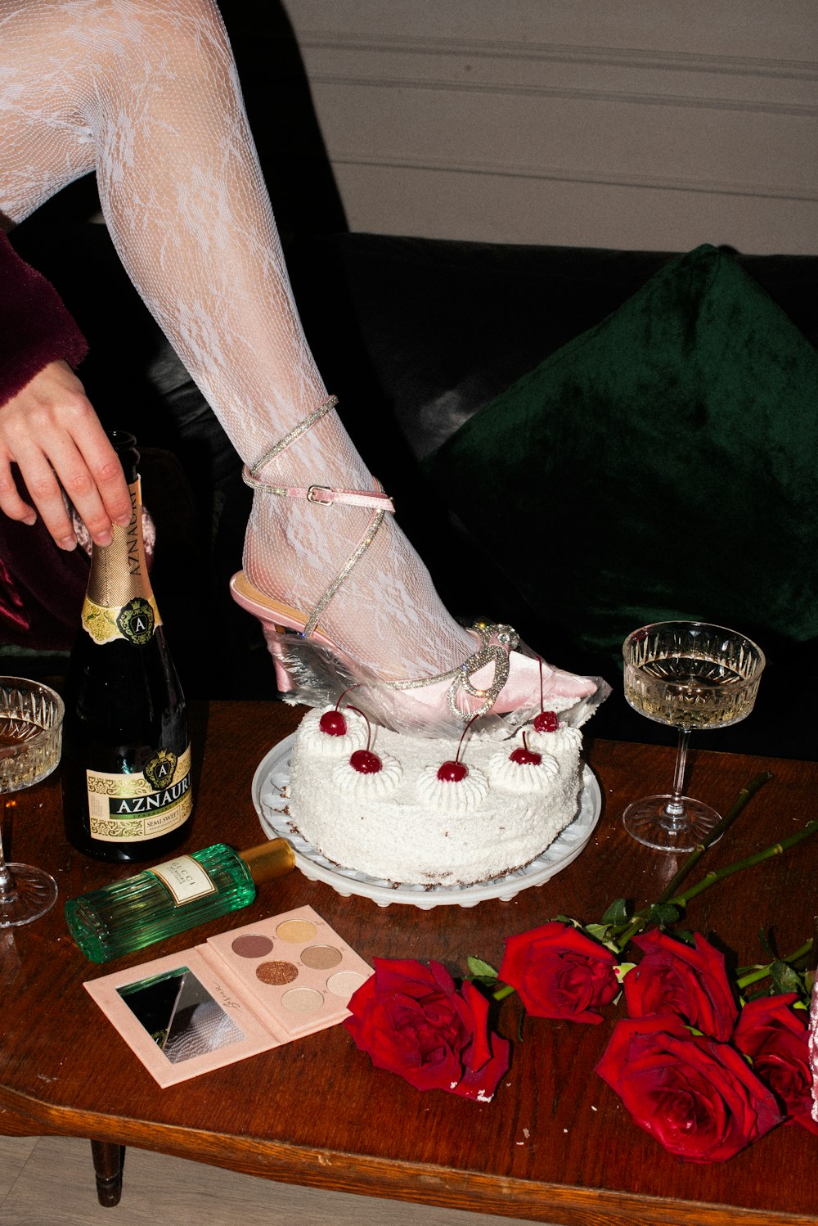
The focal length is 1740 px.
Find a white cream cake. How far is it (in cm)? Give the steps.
Position in the image: (426, 800)
Endpoints: (289, 793), (578, 803)
Apparent span = sqrt((578 - 289)**2 + (803 - 793)**2) = 289 px
Actual span ~ 19.9 cm
Distance = focal length * actual span / apparent span = 1740 * 19.9 / 289 = 119.8 cm
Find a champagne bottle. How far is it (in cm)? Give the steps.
Position in the image: (125, 708)
Endpoints: (118, 432), (125, 858)
Apparent span = sqrt((125 - 118)**2 + (858 - 432)**2) = 426 px
Actual span ~ 29.8 cm
Distance = focal length * actual span / apparent span = 1740 * 29.8 / 426 = 121.7 cm
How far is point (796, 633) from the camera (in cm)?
178.2
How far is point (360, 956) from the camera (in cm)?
114.2
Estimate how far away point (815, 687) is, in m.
1.820
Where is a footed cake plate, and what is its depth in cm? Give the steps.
Position in the image: (411, 894)
Endpoints: (262, 827), (573, 859)
Apparent span = sqrt((573 - 262)**2 + (859 - 827)**2) = 313 px
Actual span ~ 21.9 cm
Distance = focal length * actual span / apparent span = 1740 * 21.9 / 313 = 121.7 cm
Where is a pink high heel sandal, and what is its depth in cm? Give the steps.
Position in the image: (392, 698)
Endpoints: (245, 480), (586, 713)
Apparent span = sqrt((586 - 245)**2 + (713 - 480)**2) = 413 px
Actual span ~ 32.1 cm
Distance = focal length * actual span / apparent span = 1740 * 32.1 / 413 = 135.2 cm
